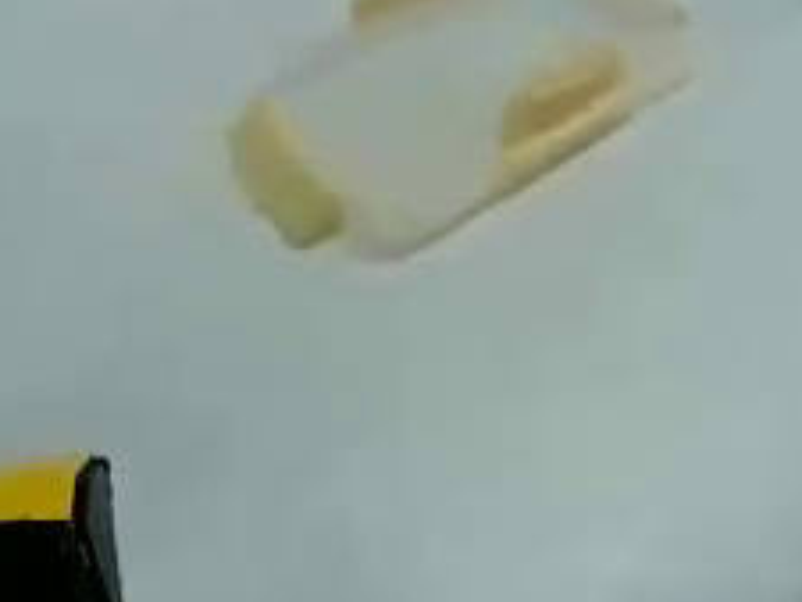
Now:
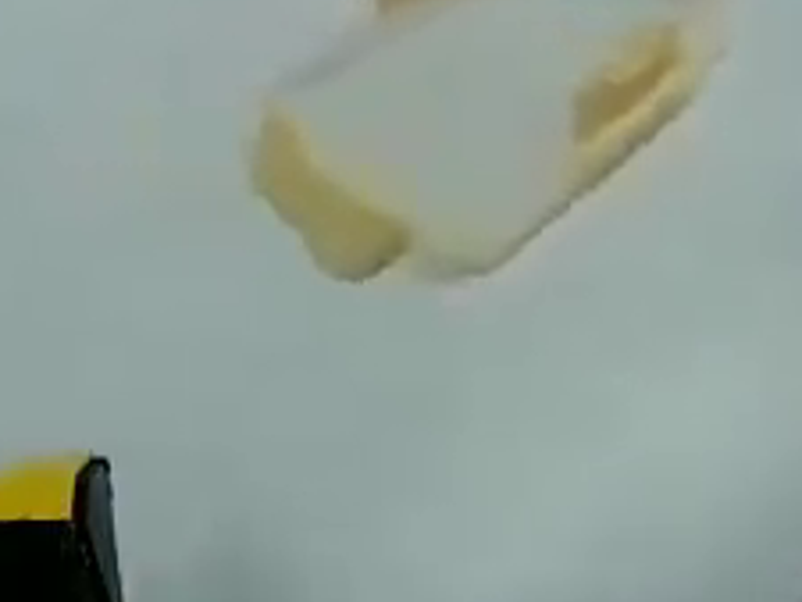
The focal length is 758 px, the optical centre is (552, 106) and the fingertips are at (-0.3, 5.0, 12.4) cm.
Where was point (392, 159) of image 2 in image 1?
[349, 153]
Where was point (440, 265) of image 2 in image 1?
[379, 248]
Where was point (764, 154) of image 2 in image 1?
[691, 174]
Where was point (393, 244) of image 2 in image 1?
[330, 221]
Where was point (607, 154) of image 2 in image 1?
[534, 162]
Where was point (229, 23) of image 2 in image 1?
[230, 27]
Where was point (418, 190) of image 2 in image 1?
[366, 180]
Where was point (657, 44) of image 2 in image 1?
[599, 65]
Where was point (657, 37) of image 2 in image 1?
[600, 58]
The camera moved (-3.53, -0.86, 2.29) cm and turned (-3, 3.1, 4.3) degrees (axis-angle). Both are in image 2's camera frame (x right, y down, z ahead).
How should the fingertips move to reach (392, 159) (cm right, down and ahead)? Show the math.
In image 1: (349, 153)
Lens distortion: small
Corrected for the turn = (349, 153) rotated by (3, -3.1, -4.3) degrees = (308, 131)
Disparity in x = 308 - 392 = -84 px
Pixels from centre = 308 - 552 = -244 px
Depth = (focal length · move right - pixels from centre · move ahead) / disparity = (758 · (-3.53) - (-244) · 2.29) / (-84) = (-2675.74 - (-558.76)) / (-84) = -2116.98 / (-84) = 25.2 cm
Right of the camera = (x - centre x) · depth / focal length = (392 - 552) · 25.2 / 758 = -5.3 cm
Down from the camera = (y - centre y) · depth / focal length = (159 - 106) · 25.2 / 758 = 1.8 cm
From the fingertips = (right, down, depth) - fingertips = (-5.3, 1.8, 25.2) - (-0.3, 5.0, 12.4) = (-5.0, -3.2, 12.8) cm
Between the fingers? no
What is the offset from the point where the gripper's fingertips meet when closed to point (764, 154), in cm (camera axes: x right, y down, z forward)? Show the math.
In image 1: (691, 174)
Lens distortion: small
Corrected for the turn = (691, 174) rotated by (3, -3.1, -4.3) degrees = (652, 125)
Disparity in x = 652 - 764 = -112 px
Pixels from centre = 652 - 552 = 100 px
Depth = (focal length · move right - pixels from centre · move ahead) / disparity = (758 · (-3.53) - 100 · 2.29) / (-112) = (-2675.74 - 229) / (-112) = -2904.74 / (-112) = 25.9 cm
Right of the camera ≈ 7.5 cm
Down from the camera ≈ 1.7 cm
From the fingertips = (right, down, depth) - fingertips = (7.5, 1.7, 25.9) - (-0.3, 5.0, 12.4) = (7.8, -3.3, 13.5) cm
Between the fingers? no
